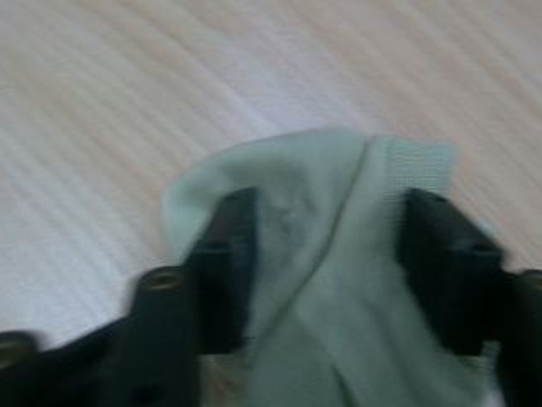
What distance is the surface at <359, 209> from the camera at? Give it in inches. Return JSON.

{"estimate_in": 3.7}

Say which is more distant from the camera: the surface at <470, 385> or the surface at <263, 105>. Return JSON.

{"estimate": "surface at <263, 105>"}

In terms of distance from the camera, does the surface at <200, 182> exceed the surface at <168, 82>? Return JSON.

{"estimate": false}

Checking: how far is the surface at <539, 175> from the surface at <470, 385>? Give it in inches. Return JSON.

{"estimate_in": 3.3}

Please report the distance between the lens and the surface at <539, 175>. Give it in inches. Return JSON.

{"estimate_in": 4.8}

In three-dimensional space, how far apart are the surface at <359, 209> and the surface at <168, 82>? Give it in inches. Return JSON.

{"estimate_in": 3.2}

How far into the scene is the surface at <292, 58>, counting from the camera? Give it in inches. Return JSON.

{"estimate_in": 5.4}

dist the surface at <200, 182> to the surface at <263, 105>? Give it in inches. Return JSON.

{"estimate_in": 1.8}

